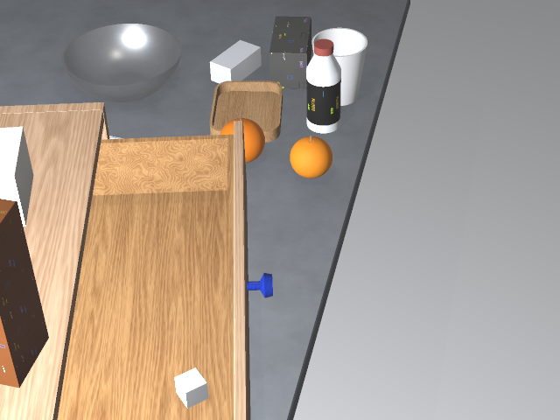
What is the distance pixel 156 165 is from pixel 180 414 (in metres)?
0.369

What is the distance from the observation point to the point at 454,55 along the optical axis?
3102mm

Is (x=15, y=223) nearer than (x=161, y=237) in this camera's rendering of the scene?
Yes

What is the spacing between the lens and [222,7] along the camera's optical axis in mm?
2034

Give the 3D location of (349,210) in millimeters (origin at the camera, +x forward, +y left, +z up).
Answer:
(1584, -102, -1)

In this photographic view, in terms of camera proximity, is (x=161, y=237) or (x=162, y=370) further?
(x=161, y=237)

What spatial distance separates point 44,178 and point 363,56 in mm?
677

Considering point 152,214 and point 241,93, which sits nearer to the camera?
point 152,214

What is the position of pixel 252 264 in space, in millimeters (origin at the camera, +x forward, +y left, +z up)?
(1487, 38, -75)

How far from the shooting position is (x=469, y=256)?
2449 mm

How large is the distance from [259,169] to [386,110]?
1.304 m

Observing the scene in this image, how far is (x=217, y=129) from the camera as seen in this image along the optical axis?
169.8 centimetres

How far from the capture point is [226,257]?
1290mm

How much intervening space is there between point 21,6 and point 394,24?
2.317ft

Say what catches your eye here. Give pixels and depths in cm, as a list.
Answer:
- box [290, 51]: 177.8 cm
- block [192, 388]: 110.3 cm

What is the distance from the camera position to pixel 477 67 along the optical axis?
305.0cm

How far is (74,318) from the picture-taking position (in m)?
1.219

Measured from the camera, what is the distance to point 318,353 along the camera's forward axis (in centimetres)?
223.6
